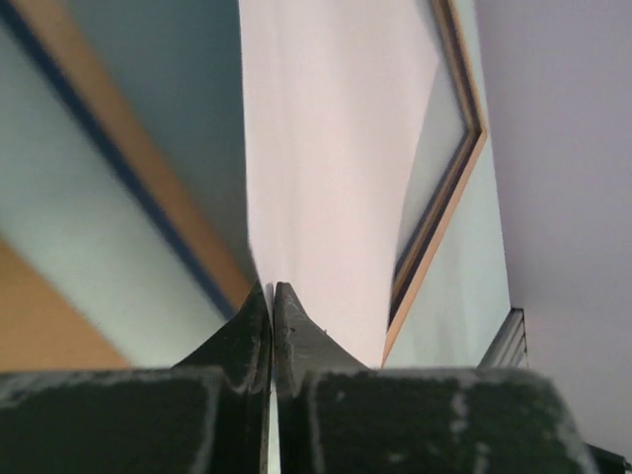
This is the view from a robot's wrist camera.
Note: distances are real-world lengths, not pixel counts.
direct distance the spot at (442, 220)–the spot at (376, 102):
145 millimetres
camera range gap the spot at (442, 220) over the spot at (277, 112):
174 millimetres
the spot at (376, 102) observed depth:
373 millimetres
range to the spot at (277, 223):
266 millimetres
the spot at (624, 31) camera range:
550 millimetres
